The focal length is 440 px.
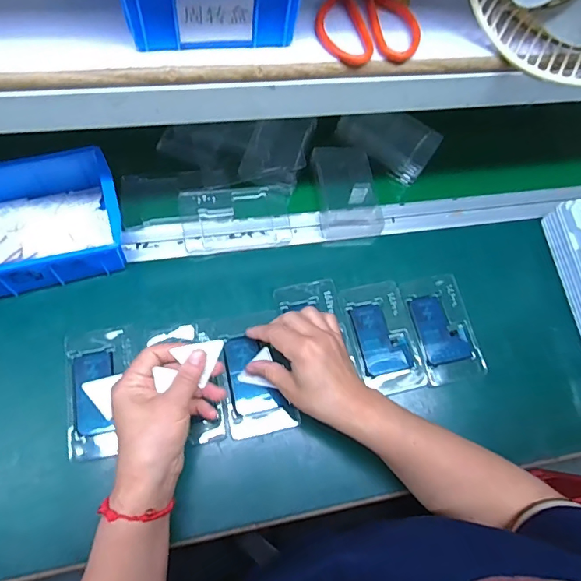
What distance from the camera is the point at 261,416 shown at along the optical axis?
0.467m

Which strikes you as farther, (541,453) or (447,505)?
(541,453)

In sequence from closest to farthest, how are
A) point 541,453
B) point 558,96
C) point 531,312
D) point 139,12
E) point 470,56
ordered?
point 139,12
point 470,56
point 558,96
point 541,453
point 531,312

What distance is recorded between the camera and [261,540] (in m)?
0.506

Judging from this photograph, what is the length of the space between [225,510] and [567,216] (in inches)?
21.11

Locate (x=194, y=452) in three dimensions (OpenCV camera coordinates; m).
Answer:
(-0.098, 0.164, 0.446)

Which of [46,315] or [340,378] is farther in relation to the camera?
[46,315]

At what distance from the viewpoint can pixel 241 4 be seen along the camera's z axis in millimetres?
309

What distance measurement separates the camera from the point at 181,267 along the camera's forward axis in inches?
20.33

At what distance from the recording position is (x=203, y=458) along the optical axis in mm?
444

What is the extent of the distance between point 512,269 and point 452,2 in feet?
1.103

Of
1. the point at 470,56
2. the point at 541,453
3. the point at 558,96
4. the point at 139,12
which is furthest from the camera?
the point at 541,453

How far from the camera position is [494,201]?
0.611 meters

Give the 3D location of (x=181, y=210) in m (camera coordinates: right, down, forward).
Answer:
(-0.129, -0.095, 0.523)

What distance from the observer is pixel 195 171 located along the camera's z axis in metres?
0.546

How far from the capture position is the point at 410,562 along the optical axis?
0.299 meters

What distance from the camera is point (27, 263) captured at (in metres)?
0.441

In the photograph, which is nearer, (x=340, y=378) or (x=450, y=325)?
(x=340, y=378)

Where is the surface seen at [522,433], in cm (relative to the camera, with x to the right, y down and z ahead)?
(26.2, 16.2, 49.6)

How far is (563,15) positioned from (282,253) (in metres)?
0.344

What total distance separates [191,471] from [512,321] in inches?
16.41

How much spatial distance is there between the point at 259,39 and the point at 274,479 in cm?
39.9

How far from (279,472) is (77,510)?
193 mm
